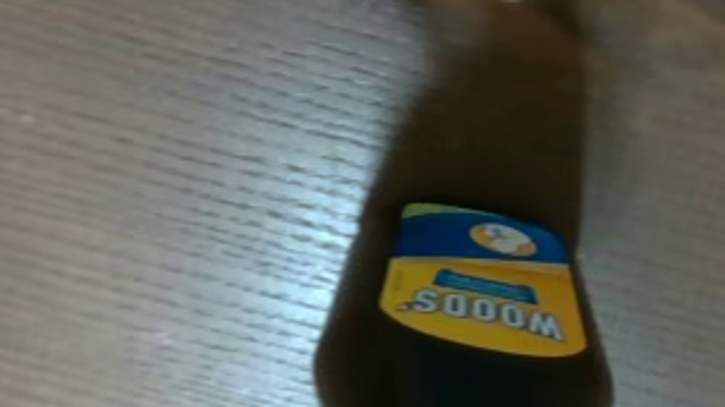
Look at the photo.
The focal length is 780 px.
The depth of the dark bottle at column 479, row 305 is 0.127m.
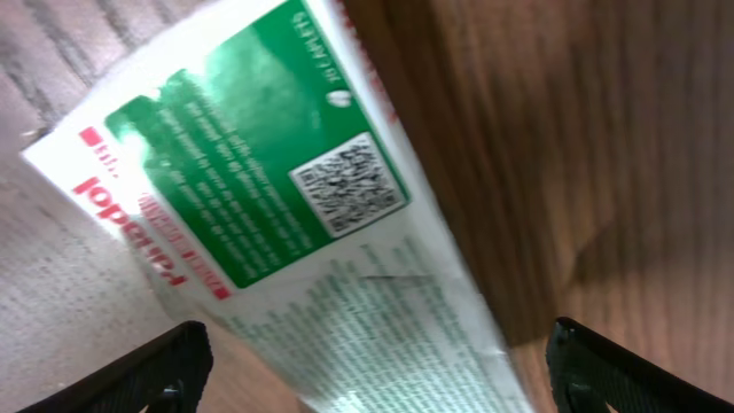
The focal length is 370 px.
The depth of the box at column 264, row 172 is 0.060m.
